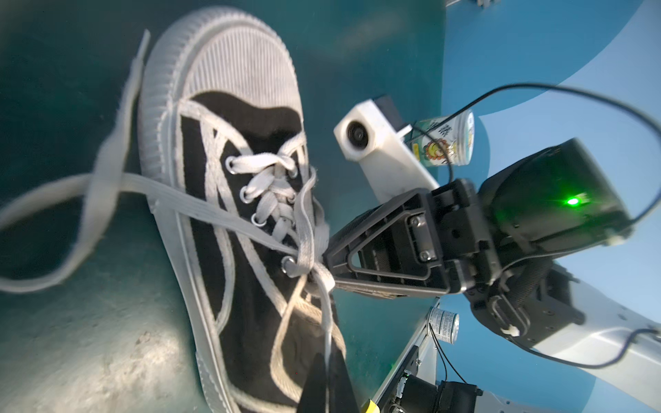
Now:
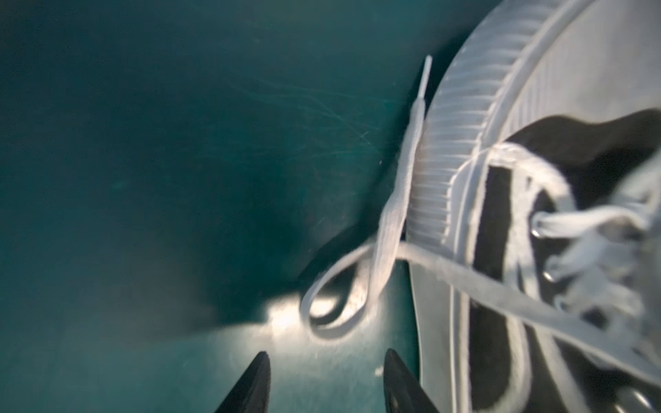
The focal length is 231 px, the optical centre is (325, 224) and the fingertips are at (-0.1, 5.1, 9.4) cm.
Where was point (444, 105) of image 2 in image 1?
[151, 70]
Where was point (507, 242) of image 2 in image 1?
[206, 172]
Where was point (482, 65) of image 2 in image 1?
[168, 45]
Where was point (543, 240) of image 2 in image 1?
[235, 175]
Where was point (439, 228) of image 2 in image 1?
[158, 167]
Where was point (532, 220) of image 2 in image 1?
[225, 161]
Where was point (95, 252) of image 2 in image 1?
out of view
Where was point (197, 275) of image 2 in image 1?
out of view
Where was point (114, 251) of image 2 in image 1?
out of view
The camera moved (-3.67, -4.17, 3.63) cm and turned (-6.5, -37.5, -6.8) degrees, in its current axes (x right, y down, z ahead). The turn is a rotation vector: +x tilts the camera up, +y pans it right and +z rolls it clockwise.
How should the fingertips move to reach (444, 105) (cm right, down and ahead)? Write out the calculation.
In image 1: (151, 70)
Lens distortion: small
Without the rotation = (151, 70) rotated by (6.5, 37.5, 6.8) degrees = (339, 55)
Disparity in x = 339 − 444 = -105 px
Pixels from centre = 339 − 325 = 14 px
Depth = (focal length × move right − pixels from centre × move ahead) / disparity = (231 × (-3.67) − 14 × 3.63) / (-105) = (-847.77 − 50.82) / (-105) = -898.59 / (-105) = 8.6 cm
Right of the camera ≈ 4.4 cm
Down from the camera ≈ -4.1 cm
Offset = (right, down, depth) − fingertips = (4.4, -4.1, 8.6) − (-0.1, 5.1, 9.4) = (4.5, -9.2, -0.8) cm
If I closed now, would that point be between the fingertips? no
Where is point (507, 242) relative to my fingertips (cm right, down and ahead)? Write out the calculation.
In image 1: (206, 172)
Lens distortion: small
Without the rotation = (206, 172) rotated by (6.5, 37.5, 6.8) degrees = (374, 145)
Disparity in x = 374 − 507 = -133 px
Pixels from centre = 374 − 325 = 49 px
Depth = (focal length × move right − pixels from centre × move ahead) / disparity = (231 × (-3.67) − 49 × 3.63) / (-133) = (-847.77 − 177.87) / (-133) = -1025.64 / (-133) = 7.7 cm
Right of the camera = (x − centre x) × depth / focal length = (507 − 325) × 7.7 / 231 = 6.1 cm
Down from the camera = (y − centre y) × depth / focal length = (242 − 224) × 7.7 / 231 = 0.6 cm
Offset = (right, down, depth) − fingertips = (6.1, 0.6, 7.7) − (-0.1, 5.1, 9.4) = (6.2, -4.5, -1.7) cm
If I closed now, would that point be between the fingertips? no
